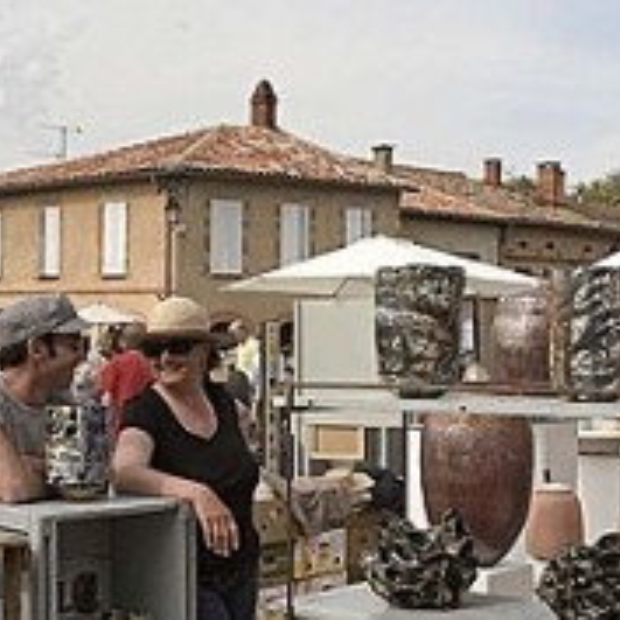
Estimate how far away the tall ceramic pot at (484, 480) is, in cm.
386.7
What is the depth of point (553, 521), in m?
4.41
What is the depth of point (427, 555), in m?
3.20
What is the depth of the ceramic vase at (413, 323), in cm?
322.9
